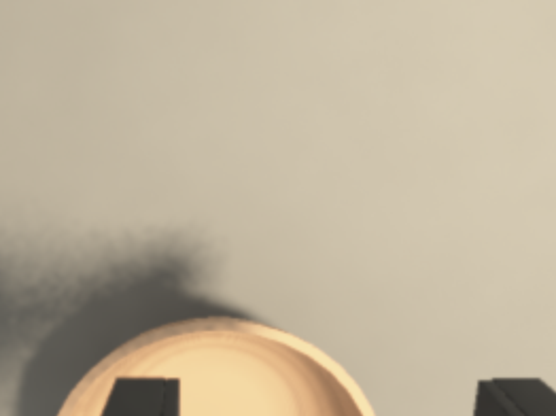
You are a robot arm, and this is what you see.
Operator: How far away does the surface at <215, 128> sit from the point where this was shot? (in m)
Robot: 0.181 meters
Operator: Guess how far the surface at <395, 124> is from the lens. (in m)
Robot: 0.190 meters
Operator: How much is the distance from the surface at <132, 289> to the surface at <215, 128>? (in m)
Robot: 0.059 meters
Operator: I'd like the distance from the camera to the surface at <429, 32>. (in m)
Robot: 0.185 meters
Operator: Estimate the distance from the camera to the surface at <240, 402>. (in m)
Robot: 0.199 meters
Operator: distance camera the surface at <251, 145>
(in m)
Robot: 0.184 meters
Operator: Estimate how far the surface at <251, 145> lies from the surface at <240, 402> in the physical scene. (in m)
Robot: 0.086 meters
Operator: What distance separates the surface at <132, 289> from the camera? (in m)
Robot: 0.189 meters
